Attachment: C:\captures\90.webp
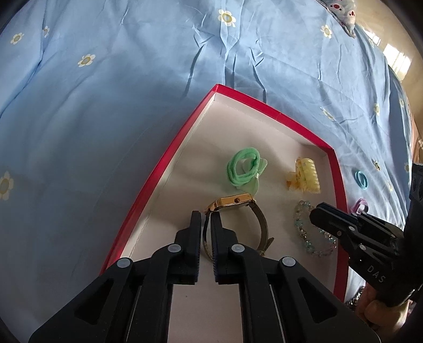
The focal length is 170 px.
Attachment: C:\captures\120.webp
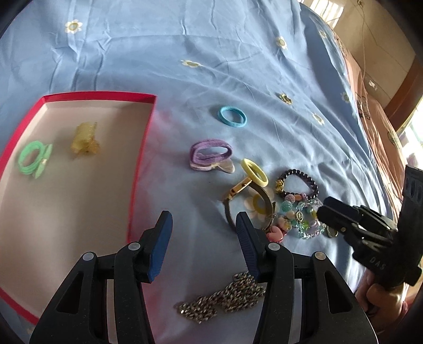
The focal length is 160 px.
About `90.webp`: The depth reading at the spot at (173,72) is 11 inches.
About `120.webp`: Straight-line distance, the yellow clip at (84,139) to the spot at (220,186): 6 inches.
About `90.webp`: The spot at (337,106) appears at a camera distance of 13 inches.
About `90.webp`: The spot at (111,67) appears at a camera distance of 9 inches.
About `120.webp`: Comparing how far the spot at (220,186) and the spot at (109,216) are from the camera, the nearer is the spot at (109,216).
